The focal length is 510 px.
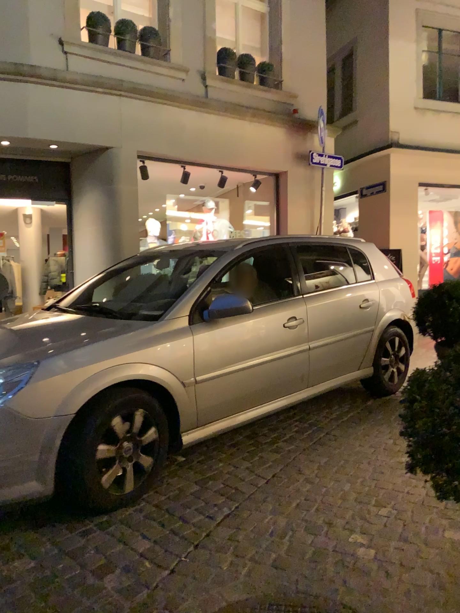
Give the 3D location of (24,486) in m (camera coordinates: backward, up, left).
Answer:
(-2.34, -0.86, 0.95)

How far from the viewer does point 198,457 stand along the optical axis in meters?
3.23

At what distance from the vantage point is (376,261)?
16.0 feet

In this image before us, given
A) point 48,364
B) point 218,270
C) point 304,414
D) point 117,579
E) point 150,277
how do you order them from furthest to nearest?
point 304,414
point 150,277
point 218,270
point 48,364
point 117,579

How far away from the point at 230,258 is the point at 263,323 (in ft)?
1.57

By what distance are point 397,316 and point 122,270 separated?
2372 millimetres

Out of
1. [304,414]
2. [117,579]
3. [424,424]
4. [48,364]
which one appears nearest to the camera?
[424,424]

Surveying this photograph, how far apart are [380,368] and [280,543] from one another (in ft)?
8.38

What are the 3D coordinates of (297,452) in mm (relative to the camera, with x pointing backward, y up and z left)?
(-3287, -989, -440)

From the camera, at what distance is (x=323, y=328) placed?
3.82 m

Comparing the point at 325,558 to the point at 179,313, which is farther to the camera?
the point at 179,313

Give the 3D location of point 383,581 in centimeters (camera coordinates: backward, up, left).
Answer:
(-196, -109, -60)

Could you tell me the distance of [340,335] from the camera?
394cm

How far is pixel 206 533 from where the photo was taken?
2340 millimetres

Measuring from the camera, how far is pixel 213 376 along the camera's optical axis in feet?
10.0

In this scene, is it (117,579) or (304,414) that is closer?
(117,579)

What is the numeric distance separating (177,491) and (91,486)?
0.50 meters

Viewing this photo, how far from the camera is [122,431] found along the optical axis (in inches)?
103

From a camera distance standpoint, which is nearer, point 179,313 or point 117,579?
point 117,579

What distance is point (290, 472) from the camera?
2998 mm

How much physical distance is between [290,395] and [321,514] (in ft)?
3.88

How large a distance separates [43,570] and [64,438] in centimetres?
56

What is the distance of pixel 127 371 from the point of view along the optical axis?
263 centimetres
